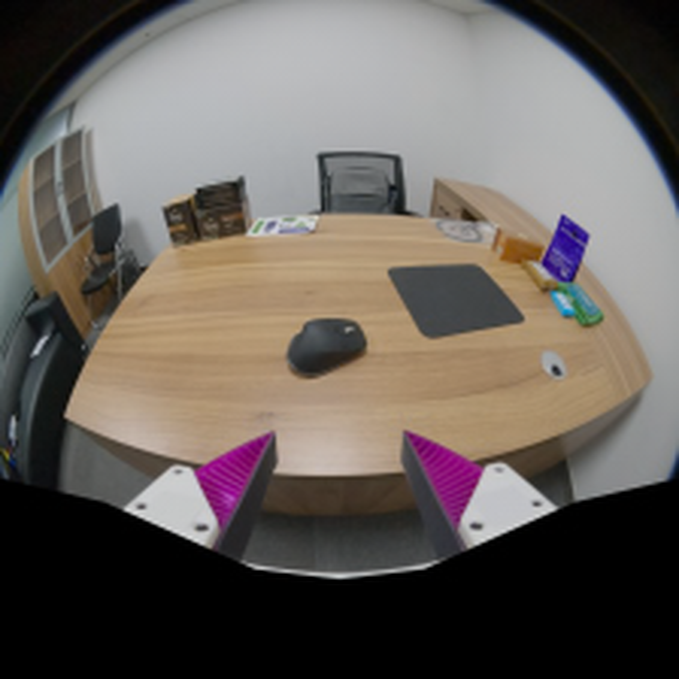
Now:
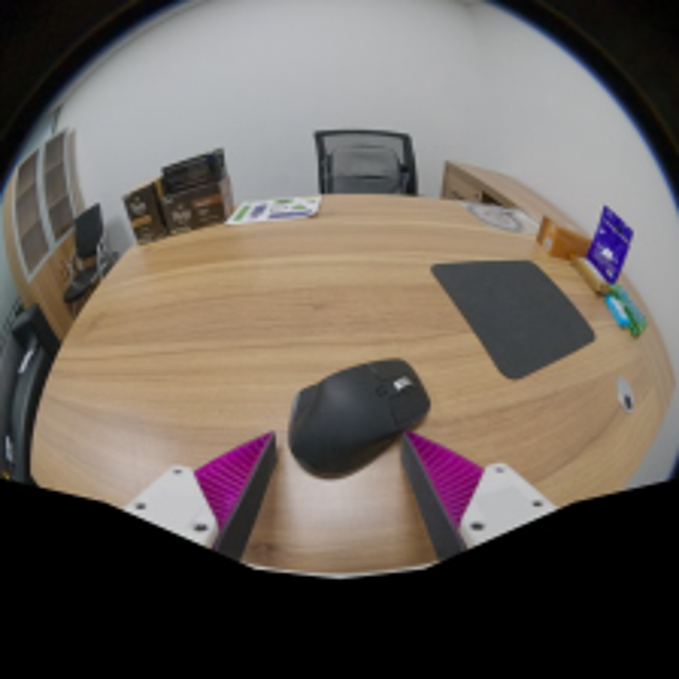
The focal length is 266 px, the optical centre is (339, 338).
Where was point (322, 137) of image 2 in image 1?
[324, 159]
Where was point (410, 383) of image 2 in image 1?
[354, 329]
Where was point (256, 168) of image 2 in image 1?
[265, 180]
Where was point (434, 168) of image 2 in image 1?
[426, 184]
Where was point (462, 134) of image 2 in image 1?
[454, 151]
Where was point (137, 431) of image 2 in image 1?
[189, 361]
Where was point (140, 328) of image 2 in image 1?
[188, 304]
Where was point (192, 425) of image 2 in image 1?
[229, 354]
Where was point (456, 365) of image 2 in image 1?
[389, 327]
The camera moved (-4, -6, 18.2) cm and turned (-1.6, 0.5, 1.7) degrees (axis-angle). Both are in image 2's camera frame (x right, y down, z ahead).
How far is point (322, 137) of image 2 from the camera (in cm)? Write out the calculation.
In image 1: (324, 159)
Lens distortion: too large to triangulate
Depth ≈ 86.1 cm
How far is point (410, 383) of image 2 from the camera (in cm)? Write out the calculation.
In image 1: (354, 329)
Lens distortion: small
Corrected for the turn = (354, 329) rotated by (1.6, -0.5, -1.7) degrees = (351, 321)
Disparity in y = 321 − 383 = -62 px
Pixels from centre = 321 − 338 = -17 px
Depth = (focal length × move down − pixels from centre × move ahead) / disparity = (266 × (-6) − (-17) × 18.2) / (-62) = (-1596 − (-309.4)) / (-62) = -1286.6 / (-62) = 20.8 cm
